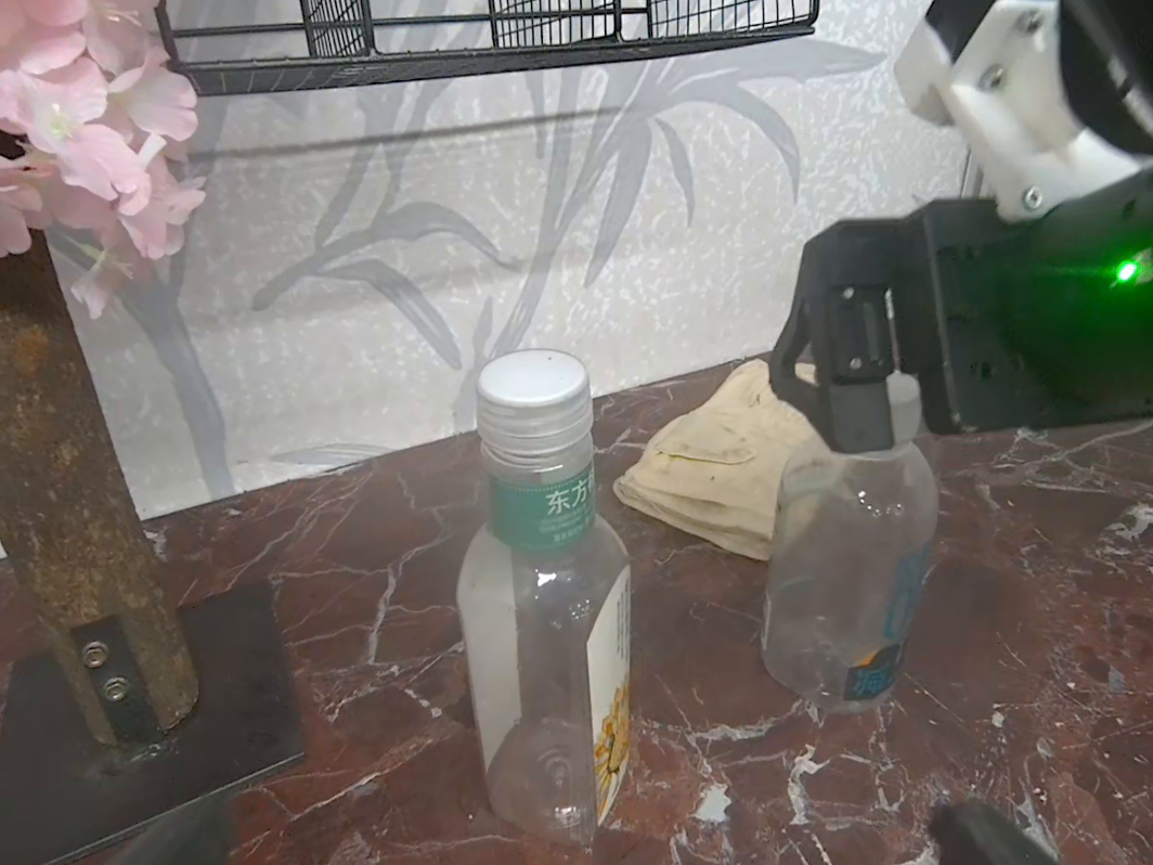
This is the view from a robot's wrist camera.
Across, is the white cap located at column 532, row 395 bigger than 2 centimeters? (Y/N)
Y
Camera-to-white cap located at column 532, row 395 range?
24.3 centimeters
